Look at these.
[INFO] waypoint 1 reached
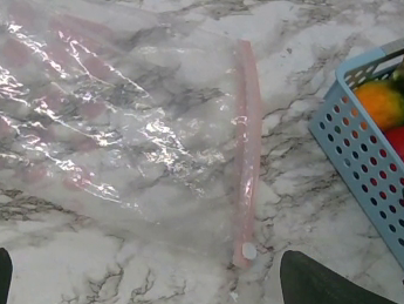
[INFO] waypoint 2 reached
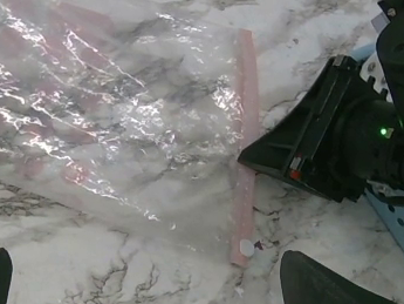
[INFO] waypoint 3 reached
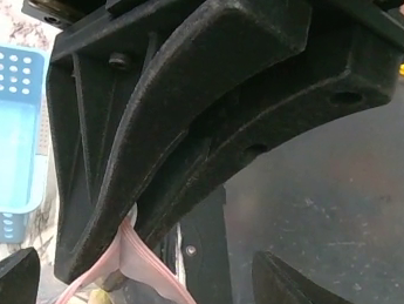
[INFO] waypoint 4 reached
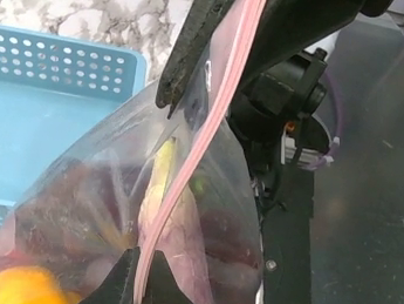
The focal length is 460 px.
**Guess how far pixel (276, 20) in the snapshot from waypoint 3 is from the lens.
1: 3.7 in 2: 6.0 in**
1

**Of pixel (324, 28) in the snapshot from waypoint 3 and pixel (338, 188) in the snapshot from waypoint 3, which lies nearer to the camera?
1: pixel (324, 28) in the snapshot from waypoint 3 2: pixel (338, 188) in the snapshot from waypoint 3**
1

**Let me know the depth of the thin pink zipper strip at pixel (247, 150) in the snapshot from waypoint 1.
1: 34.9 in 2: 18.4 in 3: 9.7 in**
2

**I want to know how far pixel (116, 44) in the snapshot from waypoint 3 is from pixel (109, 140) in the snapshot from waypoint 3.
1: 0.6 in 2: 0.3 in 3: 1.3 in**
3

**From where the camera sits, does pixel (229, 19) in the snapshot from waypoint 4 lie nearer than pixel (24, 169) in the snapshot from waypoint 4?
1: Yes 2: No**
1

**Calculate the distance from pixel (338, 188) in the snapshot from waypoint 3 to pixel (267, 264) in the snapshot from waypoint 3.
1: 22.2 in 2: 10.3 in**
1

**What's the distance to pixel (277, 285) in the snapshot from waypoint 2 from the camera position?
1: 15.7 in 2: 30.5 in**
1

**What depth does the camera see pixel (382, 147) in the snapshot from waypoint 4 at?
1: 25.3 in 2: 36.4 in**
1

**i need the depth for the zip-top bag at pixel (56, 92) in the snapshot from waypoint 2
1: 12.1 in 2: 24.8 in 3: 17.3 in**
3

